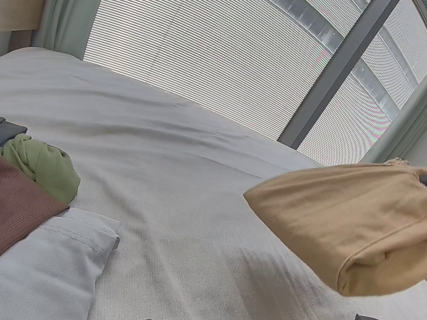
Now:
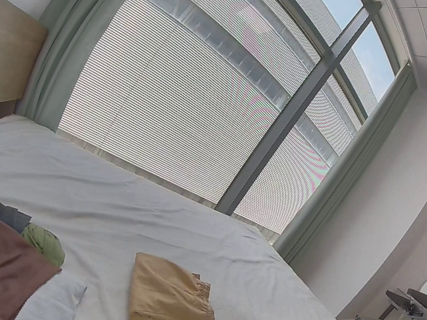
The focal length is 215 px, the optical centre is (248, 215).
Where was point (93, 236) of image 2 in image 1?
[133, 157]
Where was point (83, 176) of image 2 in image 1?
[117, 94]
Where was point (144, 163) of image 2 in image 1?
[193, 88]
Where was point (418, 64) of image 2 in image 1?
out of view
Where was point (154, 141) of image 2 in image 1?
[203, 60]
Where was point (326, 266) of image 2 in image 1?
hidden
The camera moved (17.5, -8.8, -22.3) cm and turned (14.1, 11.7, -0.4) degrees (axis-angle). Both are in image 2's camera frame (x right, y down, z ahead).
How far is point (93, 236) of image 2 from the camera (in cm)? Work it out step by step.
Same point in image 1: (133, 157)
Lens distortion: too large to triangulate
Depth ≈ 55.7 cm
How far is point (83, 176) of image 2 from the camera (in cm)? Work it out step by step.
Same point in image 1: (117, 94)
Lens distortion: too large to triangulate
Depth ≈ 77.1 cm
